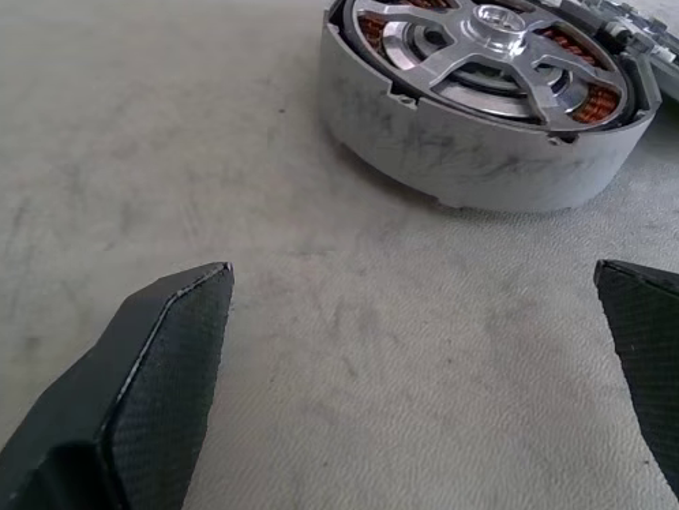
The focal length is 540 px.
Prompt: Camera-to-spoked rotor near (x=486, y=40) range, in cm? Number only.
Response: 12.7

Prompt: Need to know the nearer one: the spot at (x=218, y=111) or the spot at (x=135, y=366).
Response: spot at (x=135, y=366)

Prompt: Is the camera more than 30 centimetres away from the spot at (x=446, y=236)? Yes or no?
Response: no

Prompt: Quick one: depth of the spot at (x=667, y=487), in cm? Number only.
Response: 7.9

